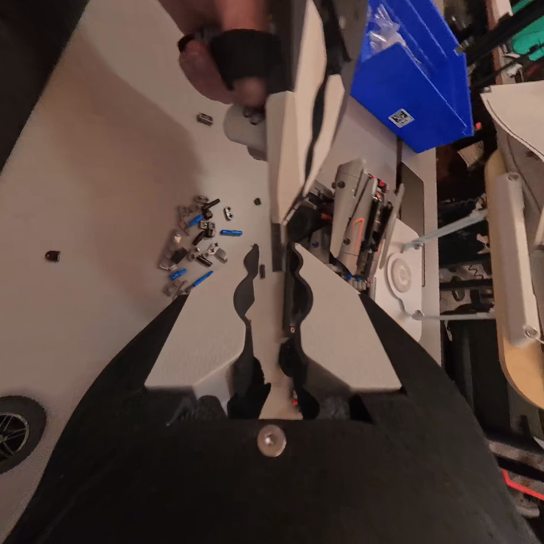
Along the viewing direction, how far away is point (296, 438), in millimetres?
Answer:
50mm
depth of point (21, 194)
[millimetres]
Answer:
182mm
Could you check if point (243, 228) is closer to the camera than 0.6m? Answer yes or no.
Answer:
Yes
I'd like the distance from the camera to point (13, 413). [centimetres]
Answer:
15.6cm
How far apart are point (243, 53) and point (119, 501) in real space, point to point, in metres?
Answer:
0.168m
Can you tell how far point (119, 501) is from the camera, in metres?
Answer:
0.042m
